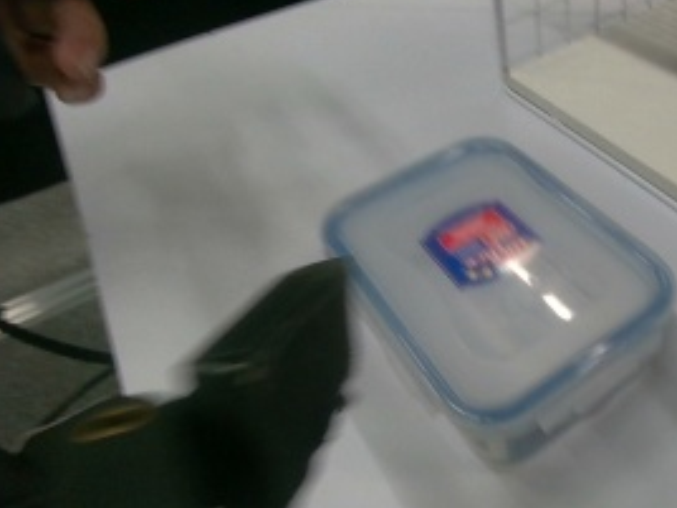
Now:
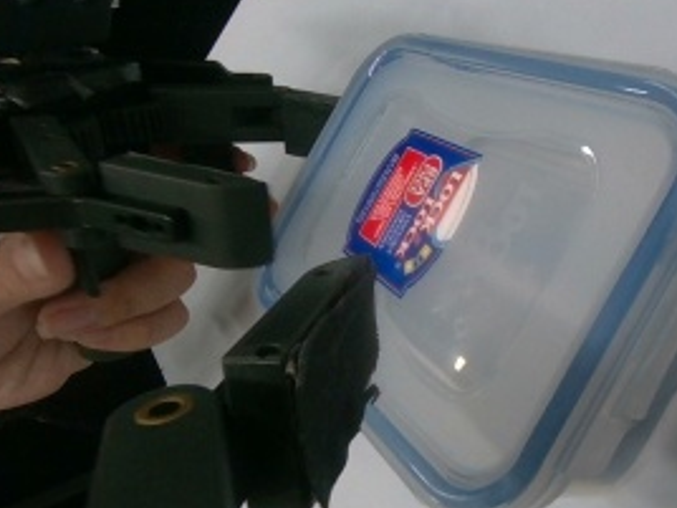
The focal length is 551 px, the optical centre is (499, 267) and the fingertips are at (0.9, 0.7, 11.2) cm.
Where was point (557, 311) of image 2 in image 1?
[558, 343]
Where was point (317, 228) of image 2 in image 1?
[396, 217]
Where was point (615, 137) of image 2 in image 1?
[623, 275]
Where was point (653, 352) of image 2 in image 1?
[596, 387]
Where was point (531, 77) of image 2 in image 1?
[586, 220]
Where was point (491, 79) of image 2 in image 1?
[560, 205]
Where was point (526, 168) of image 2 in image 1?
[568, 263]
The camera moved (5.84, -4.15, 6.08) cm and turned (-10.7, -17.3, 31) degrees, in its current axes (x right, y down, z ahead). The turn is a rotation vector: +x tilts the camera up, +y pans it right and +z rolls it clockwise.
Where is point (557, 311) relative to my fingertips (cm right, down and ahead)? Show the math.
Match in image 1: (558, 343)
Lens distortion: small
Corrected for the turn = (558, 343) rotated by (10.7, 17.3, -31) degrees = (735, 154)
Parallax in x = 735 − 557 = 178 px
Pixels from centre = 735 − 499 = 236 px
Depth = (focal length × move right − pixels from centre × move ahead) / parallax = (551 × 5.84 − 236 × 6.08) / 178 = (3217.84 − 1434.88) / 178 = 1782.96 / 178 = 10.0 cm
Right of the camera = (x − centre x) × depth / focal length = (557 − 499) × 10.0 / 551 = 1.1 cm
Down from the camera = (y − centre y) × depth / focal length = (311 − 267) × 10.0 / 551 = 0.8 cm
From the fingertips = (right, down, depth) − fingertips = (1.1, 0.8, 10.0) − (0.9, 0.7, 11.2) = (0.2, 0.1, -1.2) cm
If I closed now, would that point be between the fingertips? yes
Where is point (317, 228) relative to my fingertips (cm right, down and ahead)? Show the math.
Match in image 1: (396, 217)
Lens distortion: small
Corrected for the turn = (396, 217) rotated by (10.7, 17.3, -31) degrees = (517, 134)
Parallax in x = 517 − 317 = 200 px
Pixels from centre = 517 − 499 = 18 px
Depth = (focal length × move right − pixels from centre × move ahead) / parallax = (551 × 5.84 − 18 × 6.08) / 200 = (3217.84 − 109.44) / 200 = 3108.4 / 200 = 15.5 cm
Right of the camera = (x − centre x) × depth / focal length = (317 − 499) × 15.5 / 551 = -5.1 cm
Down from the camera = (y − centre y) × depth / focal length = (228 − 267) × 15.5 / 551 = -1.1 cm
From the fingertips = (right, down, depth) − fingertips = (-5.1, -1.1, 15.5) − (0.9, 0.7, 11.2) = (-6.0, -1.8, 4.3) cm
If I closed now, would that point be between the fingertips? no
